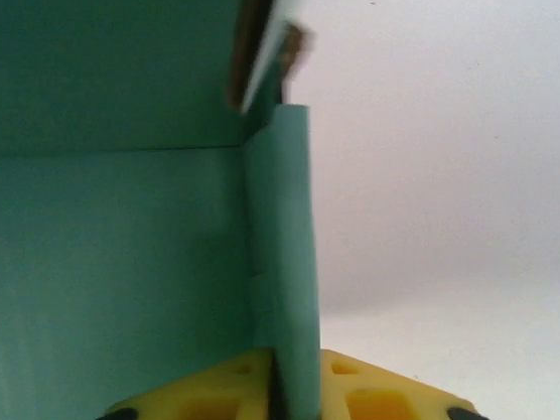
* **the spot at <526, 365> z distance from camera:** 172 mm
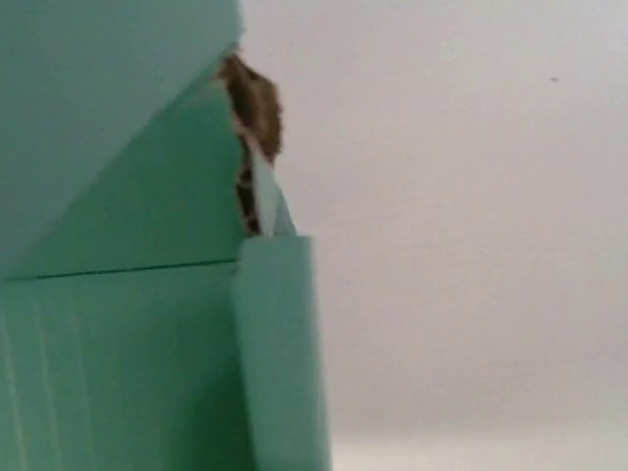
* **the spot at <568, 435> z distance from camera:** 199 mm
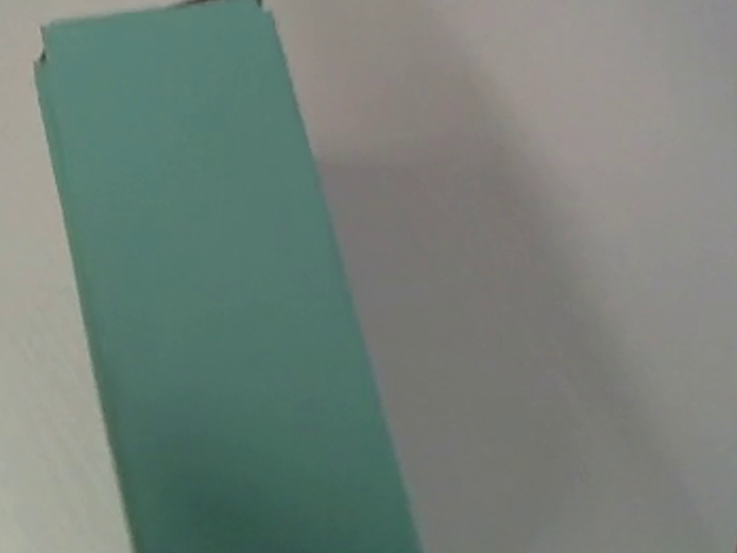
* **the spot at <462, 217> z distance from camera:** 247 mm
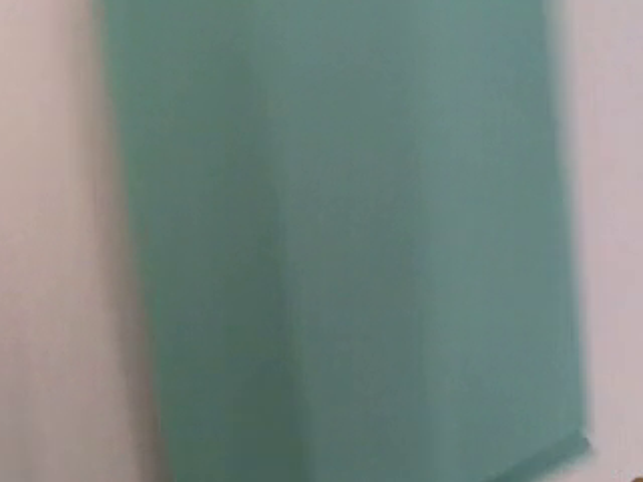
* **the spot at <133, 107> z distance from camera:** 175 mm
